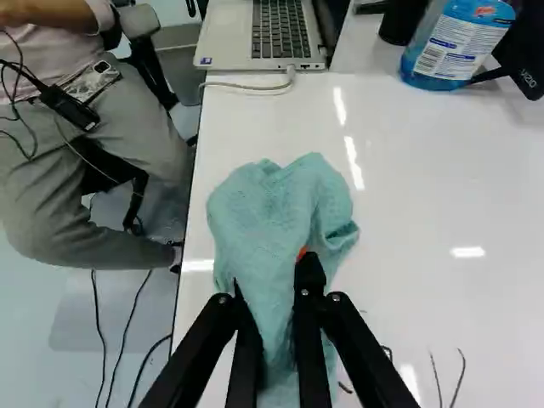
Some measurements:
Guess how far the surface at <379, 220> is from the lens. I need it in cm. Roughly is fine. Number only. 23
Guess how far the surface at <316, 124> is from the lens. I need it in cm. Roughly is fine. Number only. 29
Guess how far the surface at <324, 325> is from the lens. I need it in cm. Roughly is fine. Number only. 12
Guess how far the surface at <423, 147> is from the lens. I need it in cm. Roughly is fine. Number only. 28
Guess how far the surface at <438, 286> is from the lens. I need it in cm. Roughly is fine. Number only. 20
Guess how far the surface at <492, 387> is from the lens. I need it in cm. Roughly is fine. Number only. 17
